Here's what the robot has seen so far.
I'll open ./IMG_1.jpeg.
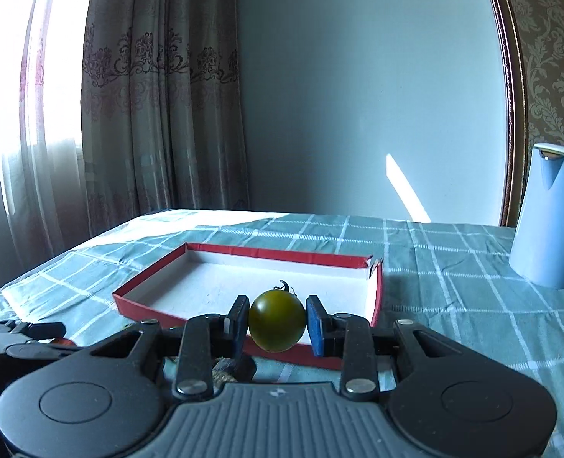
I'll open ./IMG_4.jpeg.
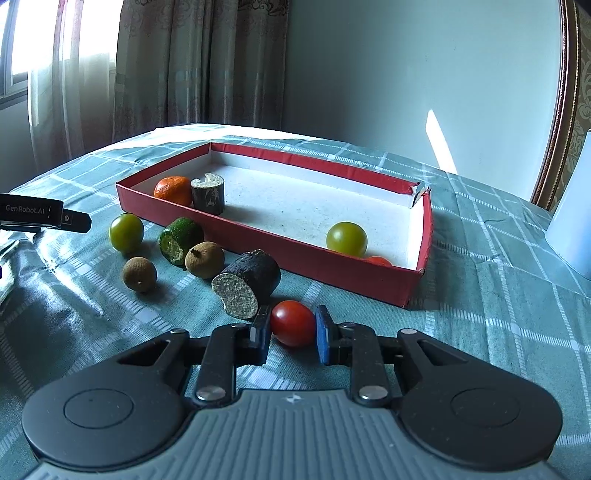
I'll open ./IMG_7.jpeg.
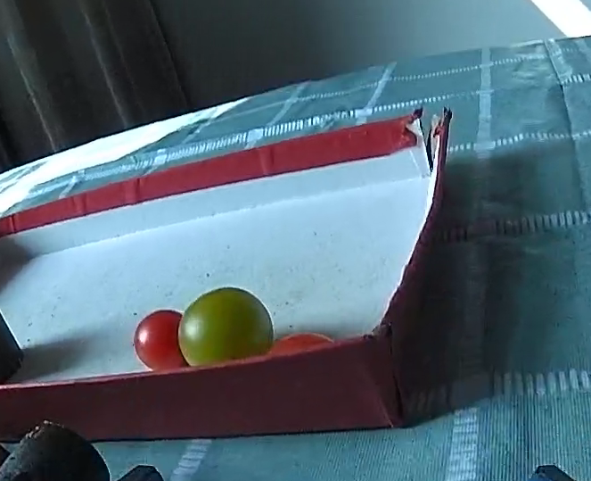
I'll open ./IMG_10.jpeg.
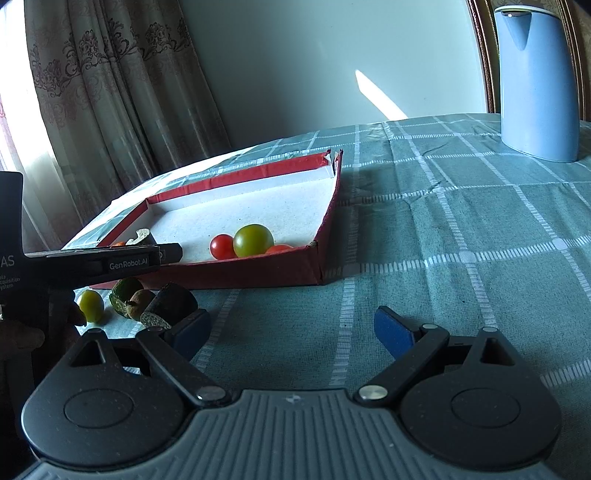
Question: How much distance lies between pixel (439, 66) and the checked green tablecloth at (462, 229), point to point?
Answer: 88.5 centimeters

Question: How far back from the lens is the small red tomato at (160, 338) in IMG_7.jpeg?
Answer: 25.0 centimeters

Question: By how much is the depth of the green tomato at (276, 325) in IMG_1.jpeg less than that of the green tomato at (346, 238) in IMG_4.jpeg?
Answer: 9.4 centimeters

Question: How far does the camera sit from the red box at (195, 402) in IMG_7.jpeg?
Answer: 20.5 centimeters

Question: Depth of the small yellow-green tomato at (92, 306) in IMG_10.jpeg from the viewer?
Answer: 22.4 centimeters

